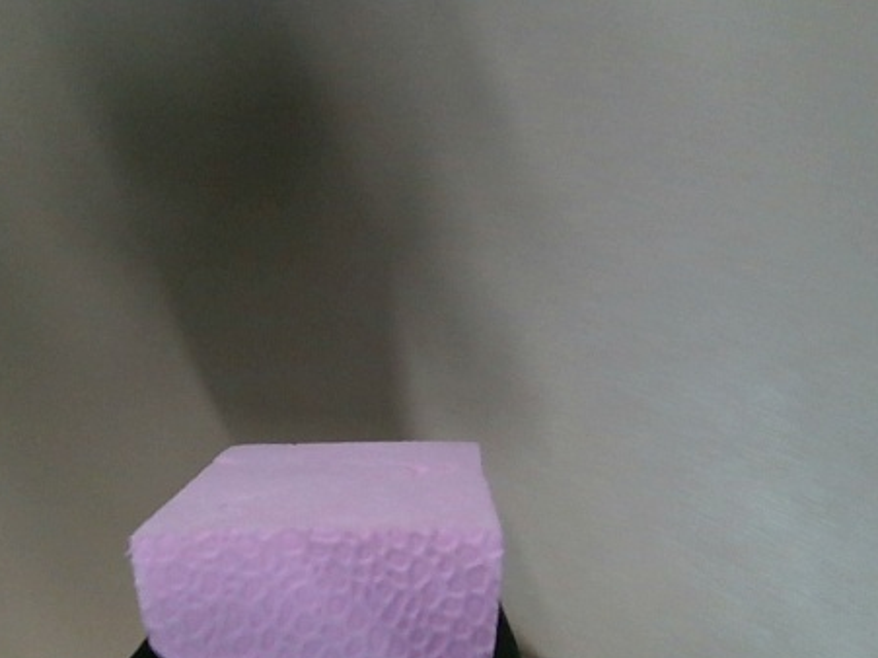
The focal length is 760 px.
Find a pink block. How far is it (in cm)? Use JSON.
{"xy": [320, 579], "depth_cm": 11.7}
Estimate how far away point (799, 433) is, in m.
0.239
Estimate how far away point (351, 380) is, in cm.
26.5
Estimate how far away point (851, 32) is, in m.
0.224
